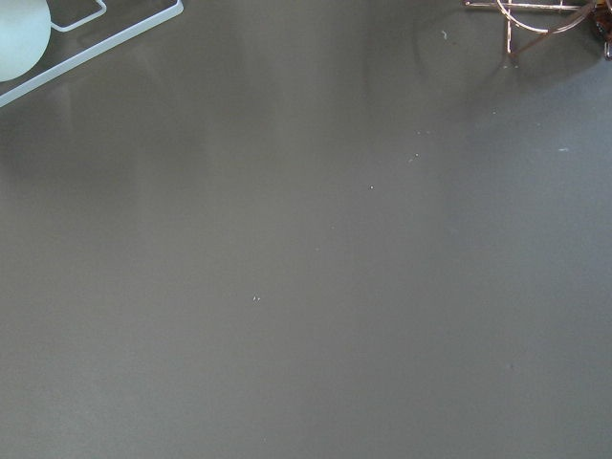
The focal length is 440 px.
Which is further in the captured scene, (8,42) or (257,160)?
(257,160)

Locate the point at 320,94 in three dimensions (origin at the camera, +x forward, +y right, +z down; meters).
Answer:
(0.384, 0.012, -0.119)

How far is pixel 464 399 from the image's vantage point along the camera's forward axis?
406 millimetres

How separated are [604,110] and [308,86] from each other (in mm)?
263

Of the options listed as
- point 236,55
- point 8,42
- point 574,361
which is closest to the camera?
point 8,42

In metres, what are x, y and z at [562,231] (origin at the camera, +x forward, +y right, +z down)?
(0.398, 0.230, 0.000)

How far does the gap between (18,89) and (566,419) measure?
565 mm

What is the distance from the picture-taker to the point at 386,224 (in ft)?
1.292

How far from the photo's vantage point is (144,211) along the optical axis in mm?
387

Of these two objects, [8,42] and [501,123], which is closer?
[8,42]

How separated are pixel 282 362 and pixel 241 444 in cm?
8.4

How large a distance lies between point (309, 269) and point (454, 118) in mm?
184

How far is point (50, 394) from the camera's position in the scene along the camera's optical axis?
0.396 m

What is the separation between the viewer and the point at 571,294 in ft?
1.316

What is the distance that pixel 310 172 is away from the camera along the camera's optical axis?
388mm

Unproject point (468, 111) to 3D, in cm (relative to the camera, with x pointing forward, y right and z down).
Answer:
(38.9, 14.1, -10.6)

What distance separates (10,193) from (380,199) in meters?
0.320

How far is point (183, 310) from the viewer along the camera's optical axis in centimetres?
39.4

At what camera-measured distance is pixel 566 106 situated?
1.282 feet

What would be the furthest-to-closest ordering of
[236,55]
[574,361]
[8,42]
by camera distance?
[574,361], [236,55], [8,42]

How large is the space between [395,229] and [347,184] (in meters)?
0.058

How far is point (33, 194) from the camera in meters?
0.383
